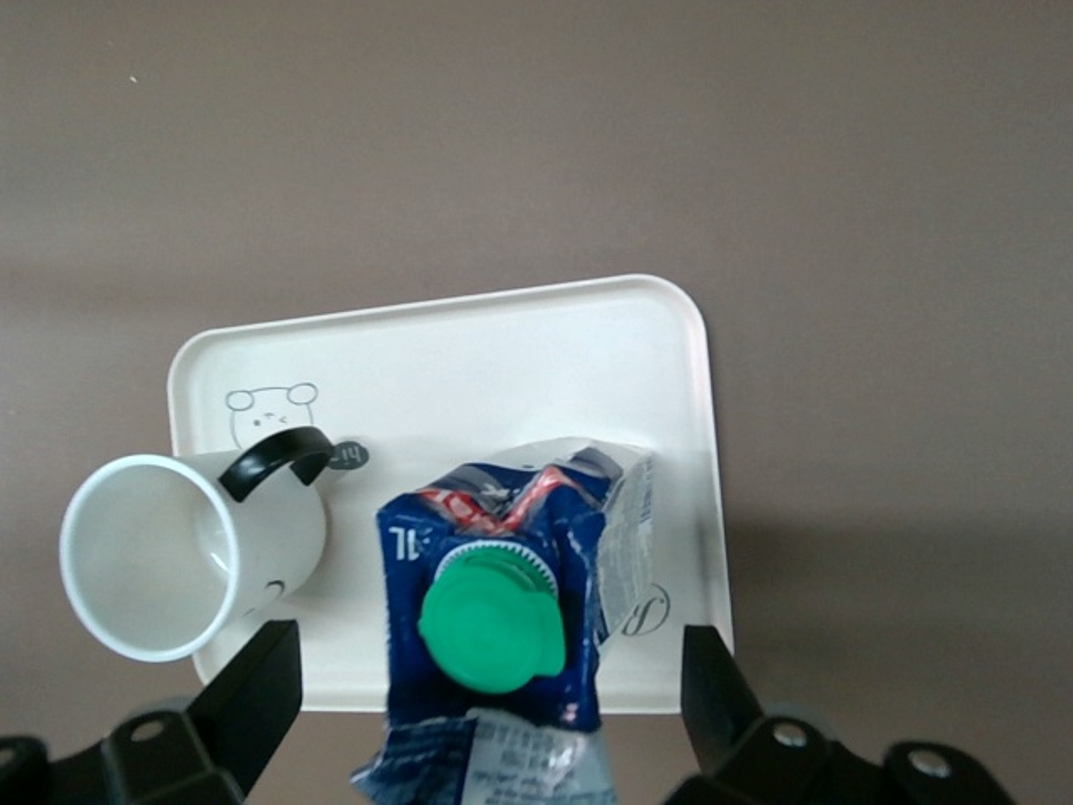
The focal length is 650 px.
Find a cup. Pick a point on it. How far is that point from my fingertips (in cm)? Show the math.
Where the fingertips would meet: at (498, 641), depth ≈ 16.4 cm
Cup: at (176, 545), depth ≈ 35.1 cm
Ahead = object depth - fingertip depth = 35.1 - 16.4 = 18.7 cm
Right of the fingertips ≈ -18.8 cm
Down from the fingertips ≈ 1.7 cm
Distance = sqrt(ahead^2 + right^2 + down^2) = sqrt(18.7^2 + (-18.8)^2 + 1.7^2) = 26.6 cm
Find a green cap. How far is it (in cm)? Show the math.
Location: (490, 624)
Edge pixels: (474, 547), (504, 692)
Span in pixels = sqrt((504 - 474)^2 + (692 - 547)^2) = 148 px
Real span ≈ 3.3 cm
Depth = focal length * real span / span in pixels = 650 * 3.3 / 148 = 14.5 cm
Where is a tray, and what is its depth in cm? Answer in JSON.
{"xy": [441, 384], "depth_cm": 35.3}
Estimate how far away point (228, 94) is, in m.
0.382
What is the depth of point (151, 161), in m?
0.393
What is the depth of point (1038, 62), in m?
0.297
